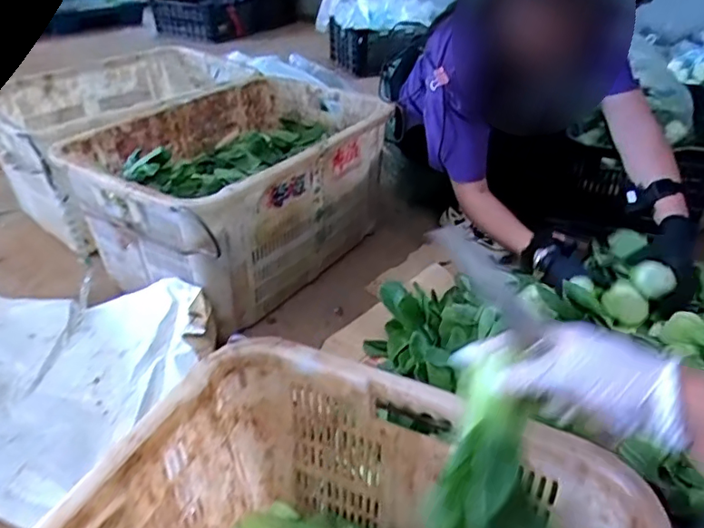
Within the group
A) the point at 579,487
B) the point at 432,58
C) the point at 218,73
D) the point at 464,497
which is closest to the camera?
the point at 464,497

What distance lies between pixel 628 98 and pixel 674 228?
0.23 m

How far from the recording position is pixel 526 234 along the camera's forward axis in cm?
103.0

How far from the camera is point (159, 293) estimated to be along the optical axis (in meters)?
1.13

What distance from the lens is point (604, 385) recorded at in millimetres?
368

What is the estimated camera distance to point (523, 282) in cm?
82.1

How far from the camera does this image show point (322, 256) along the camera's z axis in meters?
1.25

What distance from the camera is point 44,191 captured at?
1.24 m

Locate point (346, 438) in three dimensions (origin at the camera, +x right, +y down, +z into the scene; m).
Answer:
(-0.007, 0.207, 0.651)

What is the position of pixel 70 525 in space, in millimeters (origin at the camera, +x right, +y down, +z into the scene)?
(-237, 220, 462)

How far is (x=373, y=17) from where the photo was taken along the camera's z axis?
7.847ft

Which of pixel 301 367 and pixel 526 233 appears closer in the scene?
pixel 301 367

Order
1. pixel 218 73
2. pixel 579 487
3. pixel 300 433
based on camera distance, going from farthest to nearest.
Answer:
pixel 218 73 > pixel 300 433 > pixel 579 487

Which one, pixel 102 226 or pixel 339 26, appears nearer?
pixel 102 226

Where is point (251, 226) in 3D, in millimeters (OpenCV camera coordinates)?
(-187, -70, 1027)

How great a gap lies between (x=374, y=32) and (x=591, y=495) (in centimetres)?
227.2

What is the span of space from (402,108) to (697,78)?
5.459 feet

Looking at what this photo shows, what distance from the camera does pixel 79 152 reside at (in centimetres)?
112.6

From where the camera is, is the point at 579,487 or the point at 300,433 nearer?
the point at 579,487

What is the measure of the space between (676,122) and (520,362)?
3.701ft

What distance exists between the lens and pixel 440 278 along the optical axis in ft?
4.24

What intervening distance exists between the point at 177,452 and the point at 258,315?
60.2cm

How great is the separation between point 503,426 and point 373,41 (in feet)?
7.75
